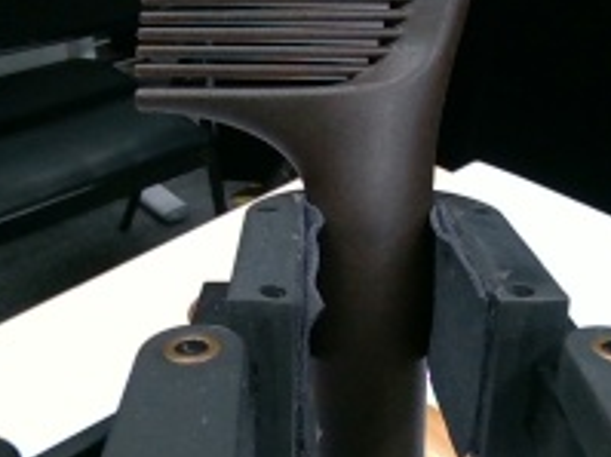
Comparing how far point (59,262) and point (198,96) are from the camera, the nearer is point (198,96).
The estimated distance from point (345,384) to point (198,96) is 5 cm.
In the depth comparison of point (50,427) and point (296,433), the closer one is point (296,433).
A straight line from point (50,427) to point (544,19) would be 97 cm long.
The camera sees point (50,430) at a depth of 33 cm.
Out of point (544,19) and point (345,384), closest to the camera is point (345,384).
